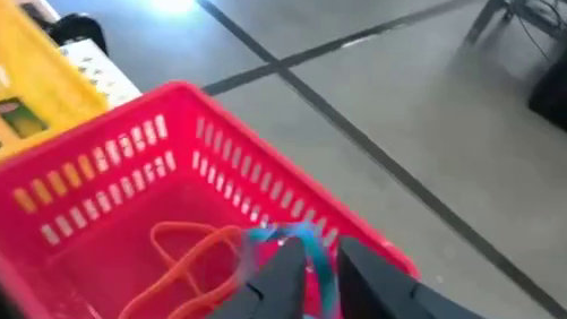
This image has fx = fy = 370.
Estimate the straight-line distance from the gripper tips to the red basket at (104, 208). Tell me briefly.
Approximately 5.3 inches.
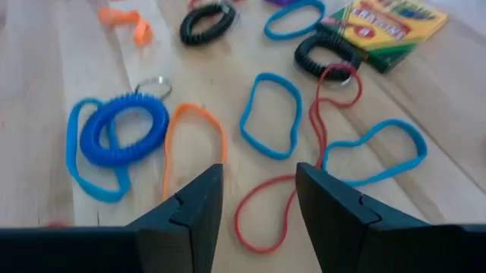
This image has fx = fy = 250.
Estimate the straight-line distance from the gripper tips to the blue coil at (124, 130). Tell me briefly.
Approximately 4.1 inches.
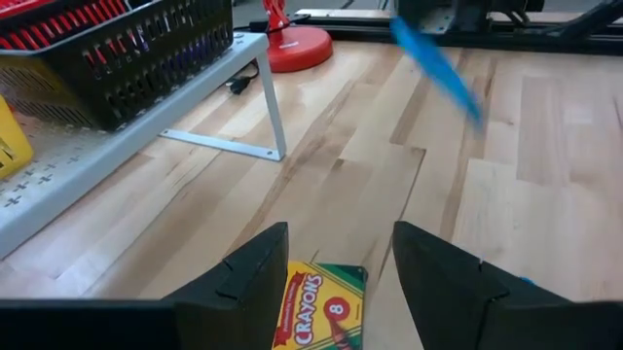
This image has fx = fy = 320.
Estimate the straight-line distance from the gripper tips to the crayon box at (319, 310). Tell me briefly.
Approximately 5.2 inches.
